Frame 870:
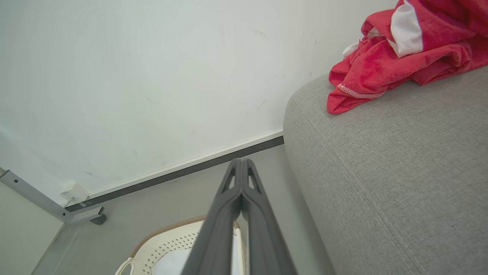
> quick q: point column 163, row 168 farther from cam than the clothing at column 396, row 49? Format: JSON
{"result": true}
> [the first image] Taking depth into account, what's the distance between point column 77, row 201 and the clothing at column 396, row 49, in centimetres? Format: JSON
{"result_cm": 126}
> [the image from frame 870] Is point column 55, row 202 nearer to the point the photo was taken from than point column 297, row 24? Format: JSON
{"result": false}
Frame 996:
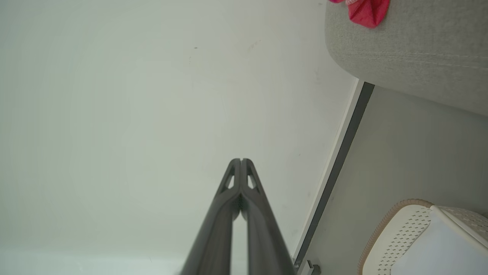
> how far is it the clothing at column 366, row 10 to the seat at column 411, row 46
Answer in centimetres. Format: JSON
{"result_cm": 6}
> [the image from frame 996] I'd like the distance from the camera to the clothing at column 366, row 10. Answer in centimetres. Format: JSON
{"result_cm": 19}
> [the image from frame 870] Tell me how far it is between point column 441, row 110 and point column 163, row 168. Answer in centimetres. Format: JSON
{"result_cm": 89}
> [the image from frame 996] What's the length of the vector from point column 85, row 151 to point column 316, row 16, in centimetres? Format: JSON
{"result_cm": 89}
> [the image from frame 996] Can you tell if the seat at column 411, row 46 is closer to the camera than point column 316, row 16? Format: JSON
{"result": true}
